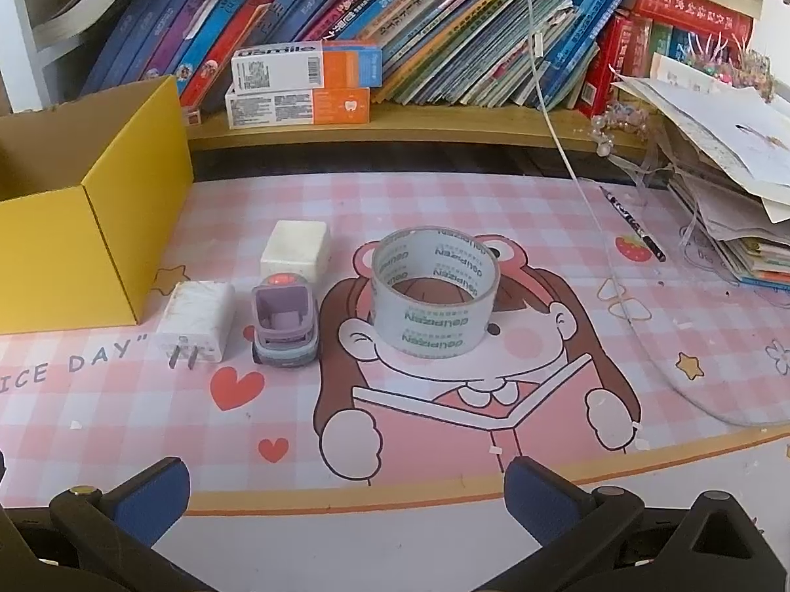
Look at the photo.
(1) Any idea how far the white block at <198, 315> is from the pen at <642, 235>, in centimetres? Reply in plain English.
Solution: About 39.7 centimeters.
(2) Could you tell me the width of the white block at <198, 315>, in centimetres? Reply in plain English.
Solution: Close to 4.6 centimeters.
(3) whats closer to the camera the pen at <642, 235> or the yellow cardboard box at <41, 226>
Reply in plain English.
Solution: The yellow cardboard box sits closer.
